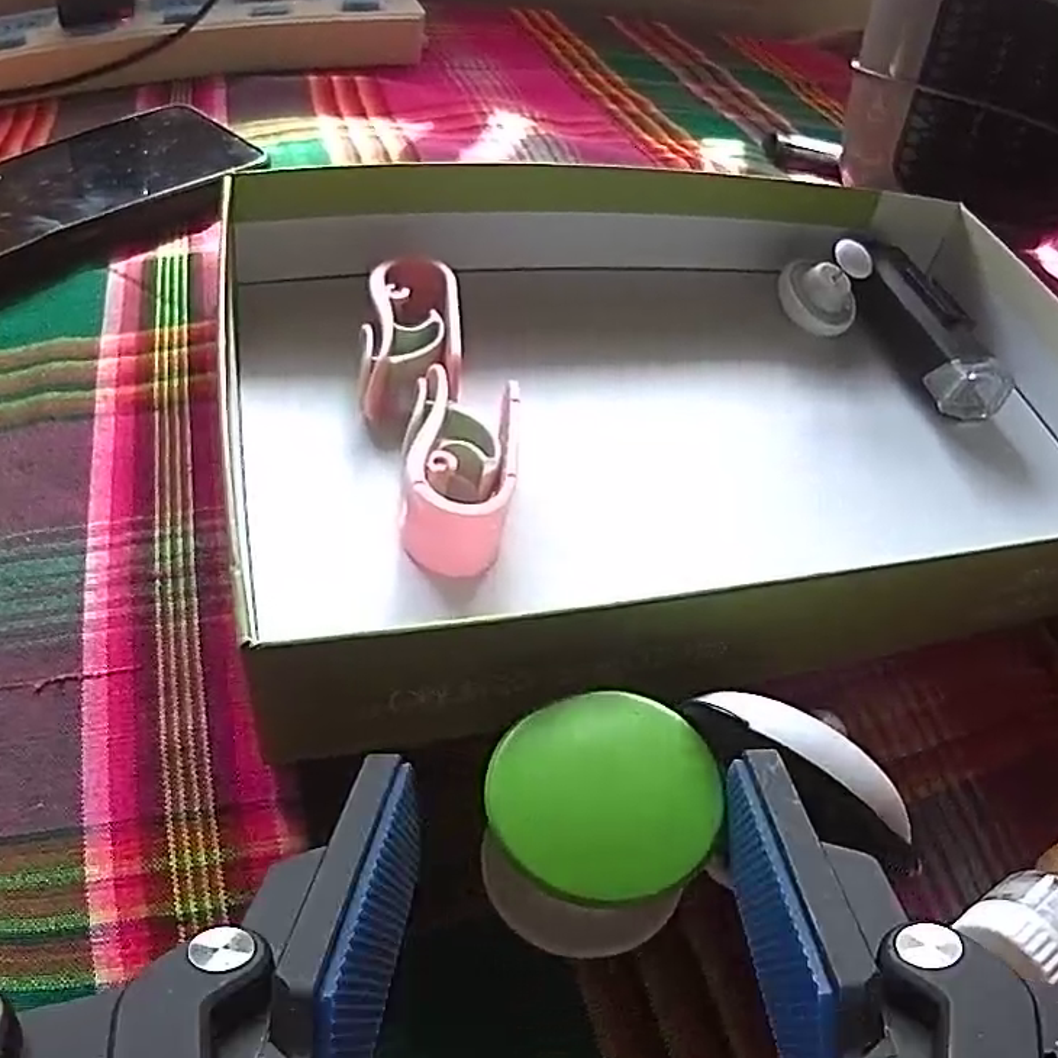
What width must the gripper clear to close on the green cap?
~3.0 cm

Need to know the nearer one: the black phone at pixel (x=16, y=221) or the green cap.
The green cap

